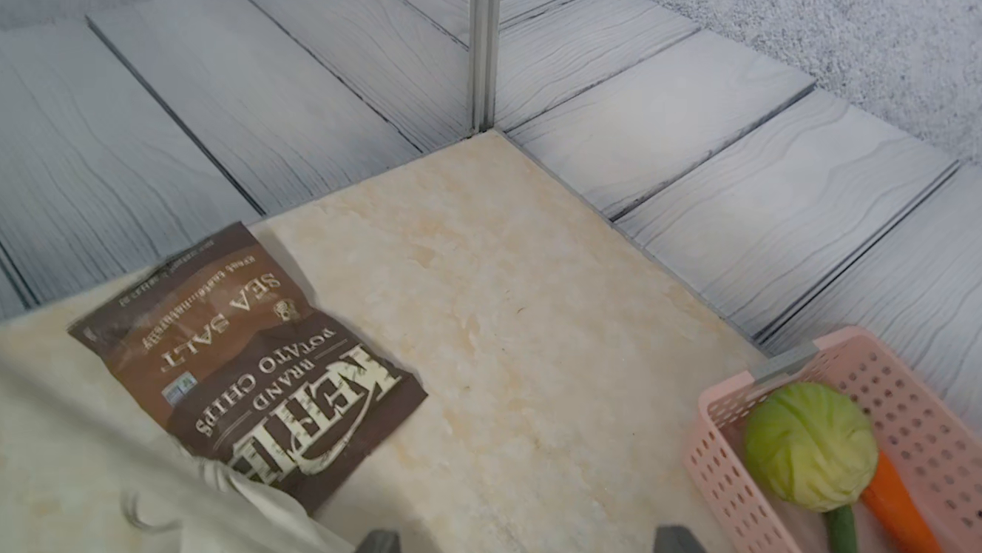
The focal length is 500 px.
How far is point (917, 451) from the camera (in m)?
0.418
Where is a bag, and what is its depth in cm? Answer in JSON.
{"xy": [254, 377], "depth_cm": 40.8}
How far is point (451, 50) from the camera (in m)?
0.751
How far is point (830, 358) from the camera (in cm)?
46.2
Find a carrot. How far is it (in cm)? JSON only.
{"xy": [884, 497], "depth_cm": 41.3}
